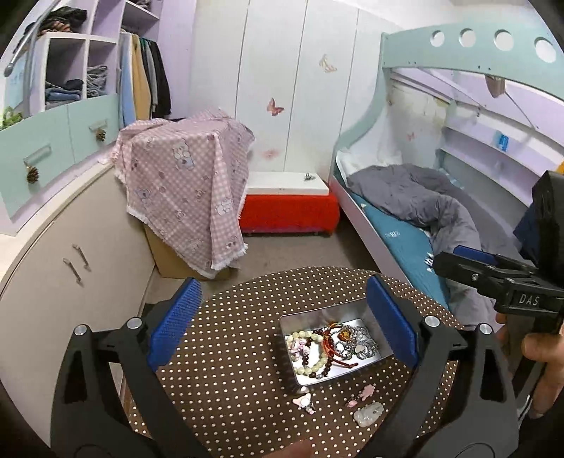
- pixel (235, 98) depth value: 51.6 inches.
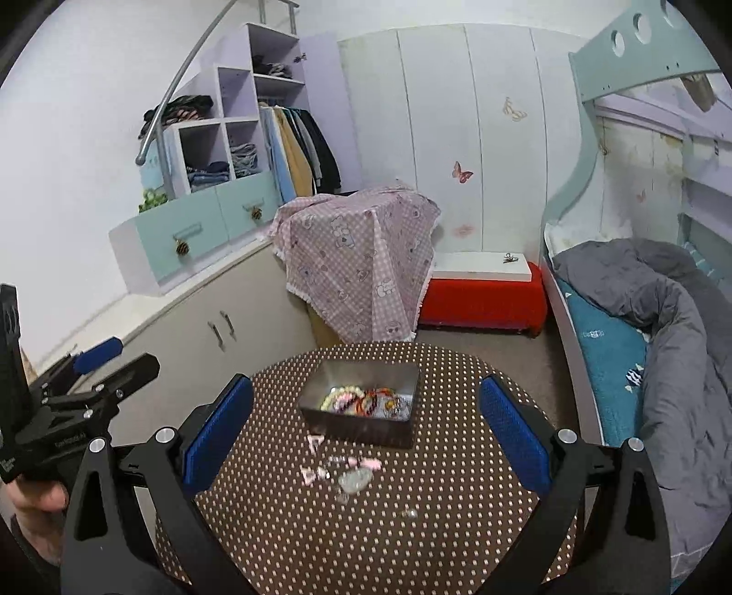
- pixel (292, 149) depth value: 48.3 inches.
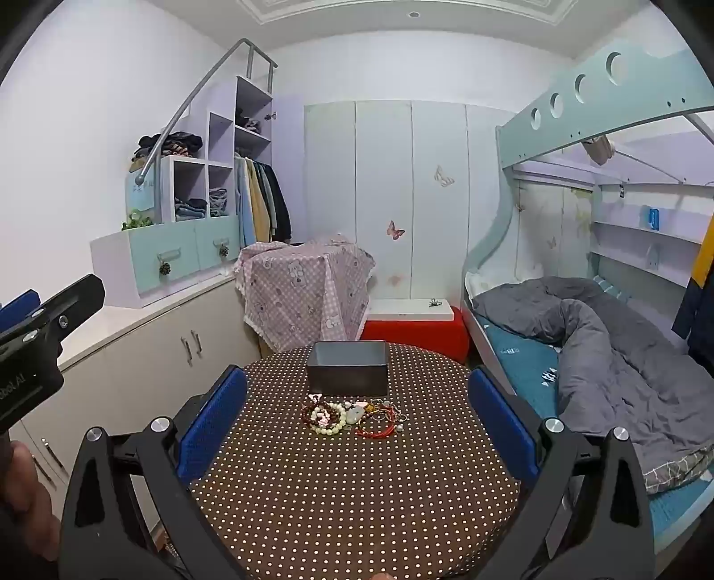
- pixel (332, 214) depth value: 74.2 inches.
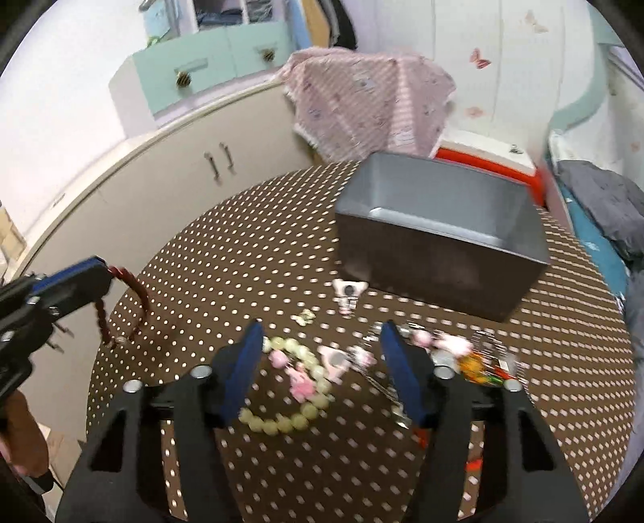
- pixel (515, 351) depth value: 5.1 inches.
